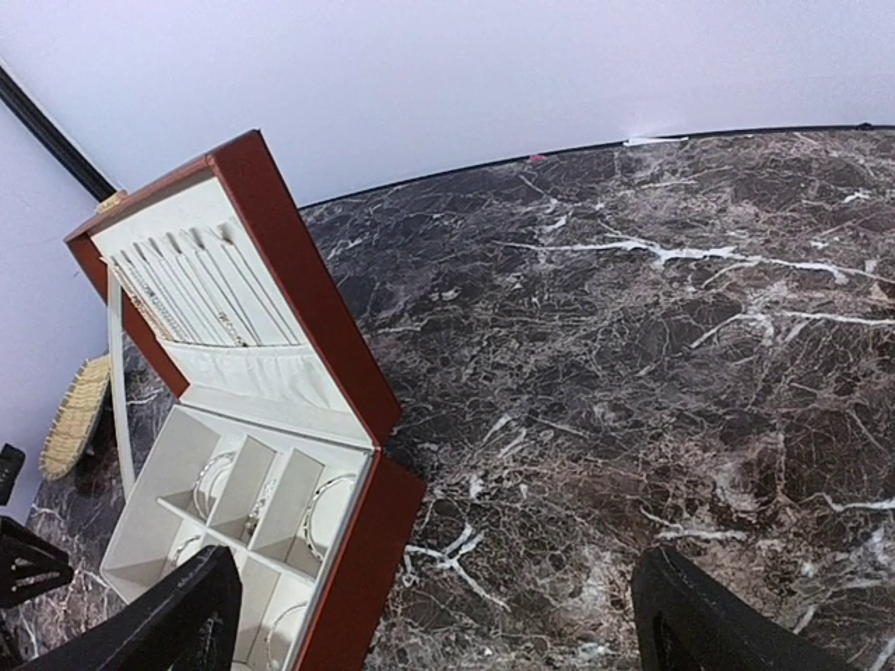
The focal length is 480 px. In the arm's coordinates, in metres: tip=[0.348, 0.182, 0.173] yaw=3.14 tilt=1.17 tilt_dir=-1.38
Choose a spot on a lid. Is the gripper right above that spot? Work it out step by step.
Lid: at (238, 315)
Where the gripper would land: (570, 622)
Gap right in the image ≈ -0.143 m
Gap up in the image ≈ 0.160 m
Image right, in the arm's axes = (cos(yaw), sin(yaw)) = (cos(3.14), sin(3.14)) = (-1.000, 0.002)
Image up, in the arm's axes = (-sin(yaw), cos(yaw)) = (-0.002, -1.000)
Move = gap right · image right + gap up · image up = -0.143 · (-1.000, 0.002) + 0.160 · (-0.002, -1.000) = (0.143, -0.160) m
Target = tip + move = (0.348, 0.182) + (0.143, -0.160) = (0.491, 0.022) m
Distance to move = √(0.143² + (-0.160)²) = 0.215 m
Lined up (within 0.02 m)? 0.215 ≥ 0.02, so no
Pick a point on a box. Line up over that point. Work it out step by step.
Box: at (290, 373)
Where the gripper would land: (570, 622)
Gap right in the image ≈ -0.125 m
Gap up in the image ≈ 0.136 m
Image right, in the arm's axes = (cos(yaw), sin(yaw)) = (cos(3.14), sin(3.14)) = (-1.000, 0.002)
Image up, in the arm's axes = (-sin(yaw), cos(yaw)) = (-0.002, -1.000)
Move = gap right · image right + gap up · image up = -0.125 · (-1.000, 0.002) + 0.136 · (-0.002, -1.000) = (0.125, -0.136) m
Target = tip + move = (0.348, 0.182) + (0.125, -0.136) = (0.473, 0.046) m
Distance to move = √(0.125² + (-0.136)²) = 0.185 m
Lined up before the move (within 0.02 m)? 0.185 ≥ 0.02, so no
